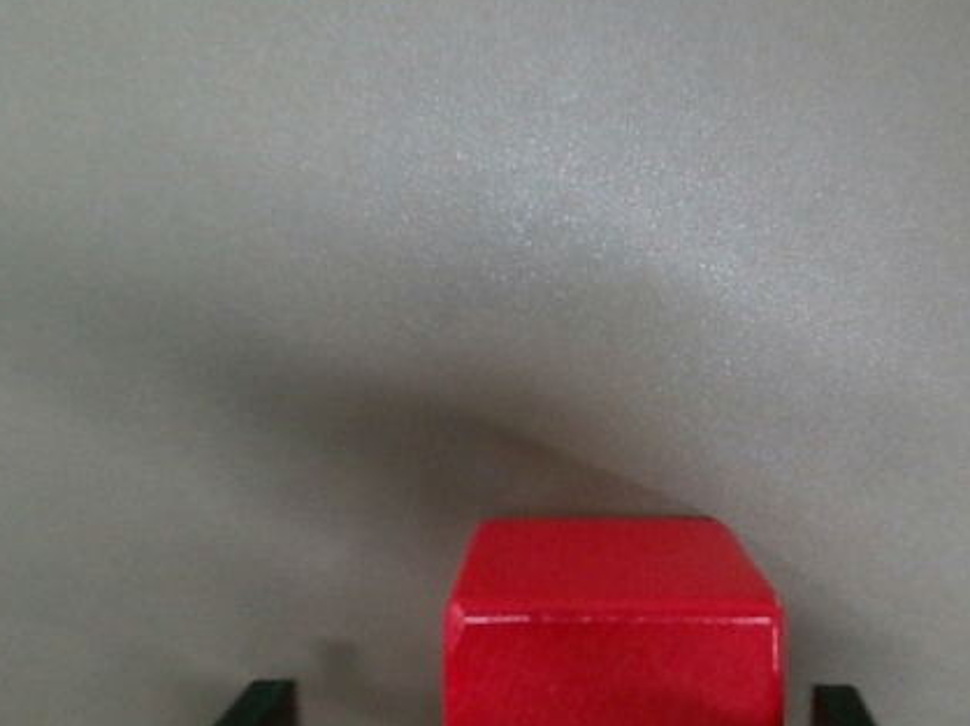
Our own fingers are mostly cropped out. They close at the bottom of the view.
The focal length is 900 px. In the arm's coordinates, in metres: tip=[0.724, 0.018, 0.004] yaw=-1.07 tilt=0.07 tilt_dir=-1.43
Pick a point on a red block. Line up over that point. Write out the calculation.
Red block: pixel (613, 645)
Going straight down, the gripper lands at: (556, 707)
Gap right in the image ≈ 0.009 m
Gap up in the image ≈ 0.026 m
Image right, in the arm's axes = (cos(yaw), sin(yaw)) = (cos(-1.07), sin(-1.07)) = (0.480, -0.877)
Image up, in the arm's axes = (-sin(yaw), cos(yaw)) = (0.877, 0.480)
Move = gap right × image right + gap up × image up = 0.009 × (0.480, -0.877) + 0.026 × (0.877, 0.480) = (0.027, 0.005) m
New position = tip + move = (0.724, 0.018) + (0.027, 0.005) = (0.751, 0.023) m
Length of the move = √(0.027² + 0.005²) = 0.027 m
Already lined up (within 0.02 m)? 0.027 ≥ 0.02, so no
